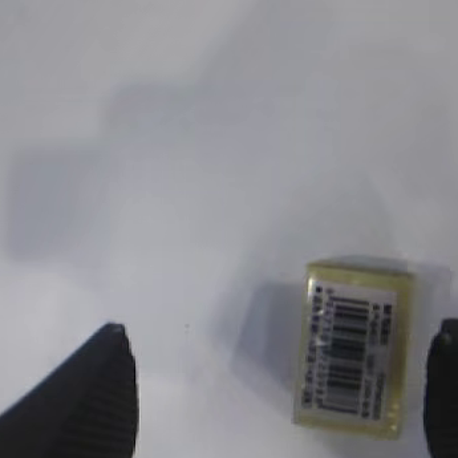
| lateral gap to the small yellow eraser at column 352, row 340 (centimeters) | 1.4 right |
